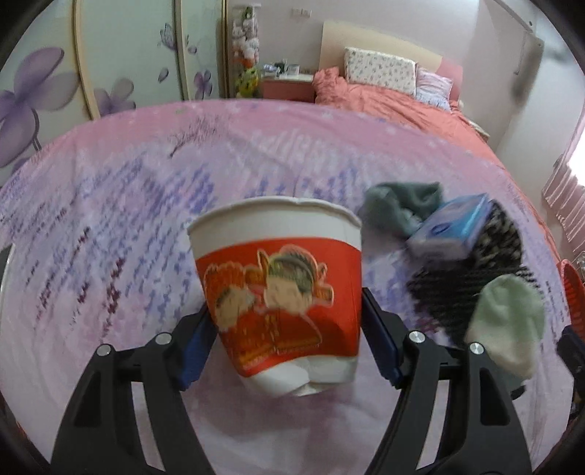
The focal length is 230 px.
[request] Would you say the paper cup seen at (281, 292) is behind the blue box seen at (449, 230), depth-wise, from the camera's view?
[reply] no
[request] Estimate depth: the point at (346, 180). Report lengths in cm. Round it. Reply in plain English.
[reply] From where the picture was taken, the point at (346, 180) is about 22 centimeters away.
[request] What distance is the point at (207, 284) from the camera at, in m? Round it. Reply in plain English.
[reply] Seen from the camera, the point at (207, 284) lies at a depth of 0.09 meters.
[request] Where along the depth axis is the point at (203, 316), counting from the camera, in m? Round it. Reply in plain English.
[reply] Relative to the camera, the point at (203, 316) sits at a depth of 0.09 meters.
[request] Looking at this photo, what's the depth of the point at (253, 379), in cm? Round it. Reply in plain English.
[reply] Measured from the camera, the point at (253, 379) is 7 centimeters away.
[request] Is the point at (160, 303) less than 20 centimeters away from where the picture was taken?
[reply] yes
